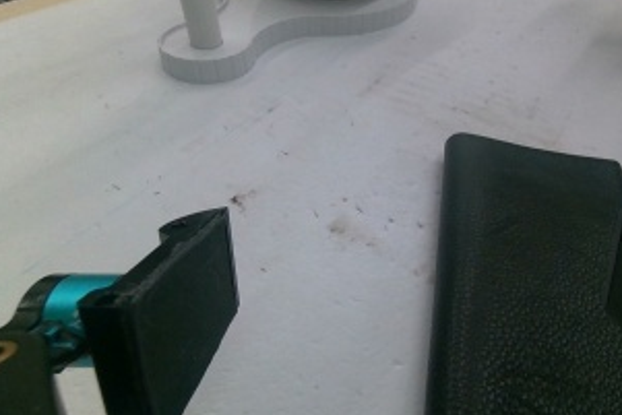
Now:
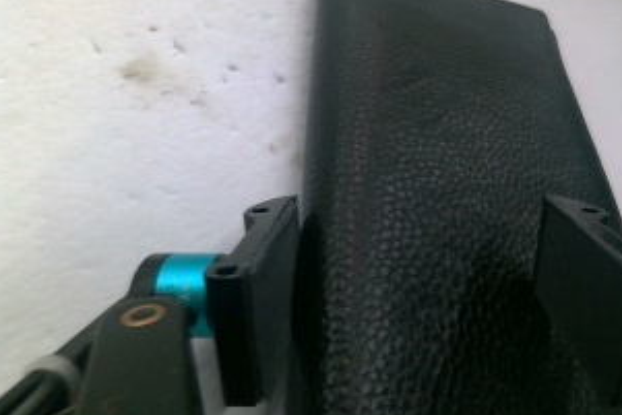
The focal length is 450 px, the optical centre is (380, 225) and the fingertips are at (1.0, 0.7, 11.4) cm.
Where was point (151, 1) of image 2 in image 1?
[343, 182]
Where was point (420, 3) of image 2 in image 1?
[515, 167]
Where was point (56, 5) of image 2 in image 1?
[296, 191]
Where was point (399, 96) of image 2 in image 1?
[496, 239]
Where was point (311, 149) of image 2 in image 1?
[438, 275]
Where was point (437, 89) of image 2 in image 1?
[524, 232]
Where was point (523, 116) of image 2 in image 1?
[592, 247]
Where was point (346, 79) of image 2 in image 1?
[460, 230]
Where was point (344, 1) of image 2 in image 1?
[459, 172]
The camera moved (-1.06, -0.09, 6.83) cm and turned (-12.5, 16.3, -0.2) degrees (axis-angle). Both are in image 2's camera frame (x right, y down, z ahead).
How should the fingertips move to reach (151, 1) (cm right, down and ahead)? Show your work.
In image 1: (343, 182)
Lens distortion: small
With the camera's turn undone = (343, 182) rotated by (12.5, -16.3, 0.2) degrees = (202, 71)
Shift in y = 71 - 1 = 70 px
Pixels from centre = 71 - 225 = -154 px
Depth = (focal length * move down - pixels from centre * move ahead) / shift = (450 * (-0.09) - (-154) * 6.83) / 70 = (-40.5 - (-1051.82)) / 70 = 1011.32 / 70 = 14.4 cm
Right of the camera: about -7.4 cm
Down from the camera: about -7.3 cm
From the fingertips = (right, down, depth) - fingertips = (-7.4, -7.3, 14.4) - (1.0, 0.7, 11.4) = (-8.4, -8.0, 3.0) cm
Would the fingertips close on that exact spot? no
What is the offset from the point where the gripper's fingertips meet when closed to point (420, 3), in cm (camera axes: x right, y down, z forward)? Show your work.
In image 1: (515, 167)
Lens distortion: small
With the camera's turn undone = (515, 167) rotated by (12.5, -16.3, 0.2) degrees = (386, 67)
Shift in y = 67 - 3 = 64 px
Pixels from centre = 67 - 225 = -158 px
Depth = (focal length * move down - pixels from centre * move ahead) / shift = (450 * (-0.09) - (-158) * 6.83) / 64 = (-40.5 - (-1079.14)) / 64 = 1038.64 / 64 = 16.2 cm
Right of the camera = (x - centre x) * depth / focal length = (420 - 380) * 16.2 / 450 = 1.4 cm
Down from the camera = (y - centre y) * depth / focal length = (3 - 225) * 16.2 / 450 = -8.0 cm
From the fingertips = (right, down, depth) - fingertips = (1.4, -8.0, 16.2) - (1.0, 0.7, 11.4) = (0.4, -8.7, 4.8) cm
Would the fingertips close on that exact spot? no
